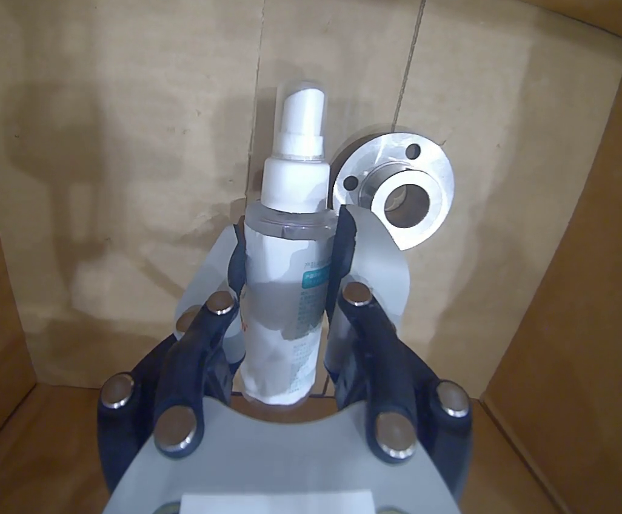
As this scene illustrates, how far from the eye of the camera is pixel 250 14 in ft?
0.33

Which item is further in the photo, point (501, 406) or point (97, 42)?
point (501, 406)

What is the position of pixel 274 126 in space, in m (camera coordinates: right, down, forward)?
(-0.016, -0.055, 0.119)

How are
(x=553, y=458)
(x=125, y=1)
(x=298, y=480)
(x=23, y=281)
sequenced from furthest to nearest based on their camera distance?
(x=553, y=458), (x=23, y=281), (x=125, y=1), (x=298, y=480)

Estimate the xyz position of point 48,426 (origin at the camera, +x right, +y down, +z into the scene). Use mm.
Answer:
(-134, 88, 140)

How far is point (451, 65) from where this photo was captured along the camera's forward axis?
0.379 ft

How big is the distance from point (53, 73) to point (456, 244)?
0.20 metres

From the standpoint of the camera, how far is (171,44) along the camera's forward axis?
3.97 inches

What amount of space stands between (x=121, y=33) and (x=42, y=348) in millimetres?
166

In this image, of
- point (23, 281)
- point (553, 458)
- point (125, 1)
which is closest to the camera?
point (125, 1)

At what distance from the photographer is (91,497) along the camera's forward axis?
0.12m

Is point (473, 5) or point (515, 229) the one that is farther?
point (515, 229)

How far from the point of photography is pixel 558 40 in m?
0.12

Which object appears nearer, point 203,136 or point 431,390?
point 431,390

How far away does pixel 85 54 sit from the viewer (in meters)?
0.10

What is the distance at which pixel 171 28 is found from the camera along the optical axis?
3.87 inches

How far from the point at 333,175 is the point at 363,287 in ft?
0.20

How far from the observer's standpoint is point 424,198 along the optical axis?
127mm

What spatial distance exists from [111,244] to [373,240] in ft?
0.40

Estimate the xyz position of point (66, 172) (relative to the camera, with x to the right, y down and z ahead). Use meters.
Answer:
(-0.108, -0.037, 0.116)

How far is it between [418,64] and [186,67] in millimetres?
95

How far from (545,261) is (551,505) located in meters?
0.13

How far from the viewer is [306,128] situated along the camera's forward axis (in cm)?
9.9
